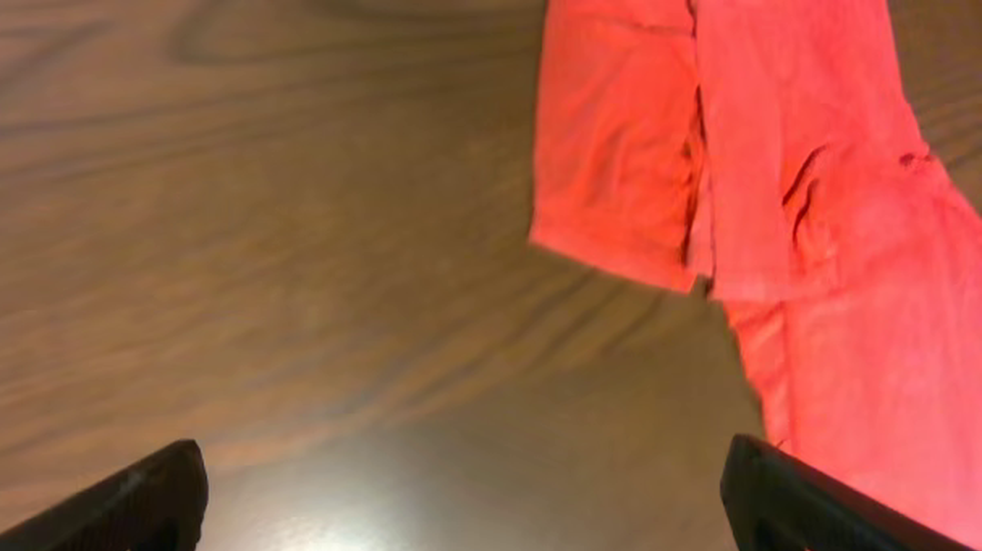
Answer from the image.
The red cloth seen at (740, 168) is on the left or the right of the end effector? Right.
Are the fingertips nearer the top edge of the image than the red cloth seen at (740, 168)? No.
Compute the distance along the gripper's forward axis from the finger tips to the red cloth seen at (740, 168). 273 millimetres.
